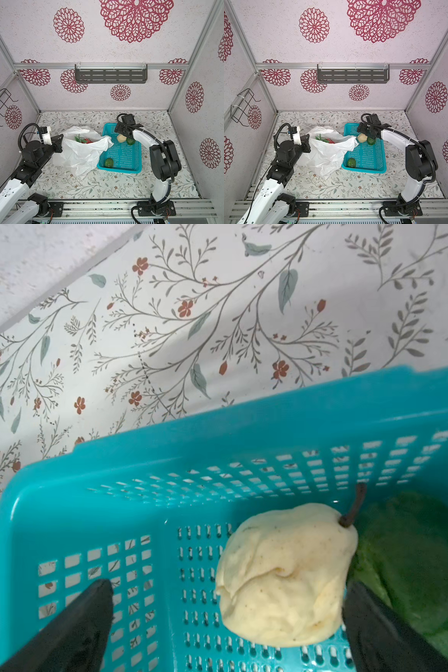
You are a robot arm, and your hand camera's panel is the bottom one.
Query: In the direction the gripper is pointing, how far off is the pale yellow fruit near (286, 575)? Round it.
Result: 0.02 m from the fingertips.
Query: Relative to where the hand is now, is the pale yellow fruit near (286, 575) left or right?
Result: Right, as far as I can tell.
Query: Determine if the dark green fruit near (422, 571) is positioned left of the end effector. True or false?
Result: false
